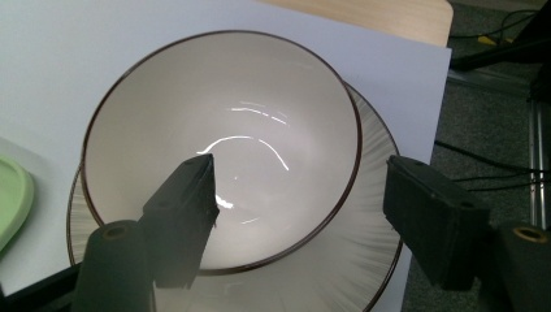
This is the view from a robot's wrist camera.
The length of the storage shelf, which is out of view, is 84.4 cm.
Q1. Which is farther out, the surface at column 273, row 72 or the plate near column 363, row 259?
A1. The surface at column 273, row 72

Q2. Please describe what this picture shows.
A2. The picture shows a pale, dark-rimmed bowl resting on a matching plate atop a white surface, with two dark gripper fingers in the foreground and part of a green object at the left edge.

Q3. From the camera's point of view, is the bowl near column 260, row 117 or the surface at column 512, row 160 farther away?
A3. The surface at column 512, row 160

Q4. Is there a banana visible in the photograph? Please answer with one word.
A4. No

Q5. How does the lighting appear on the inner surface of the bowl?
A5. The lighting produces bright, curved reflections on the glossy inner surface of the bowl.

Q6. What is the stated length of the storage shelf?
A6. The stated length of the storage shelf is 84.4 cm.

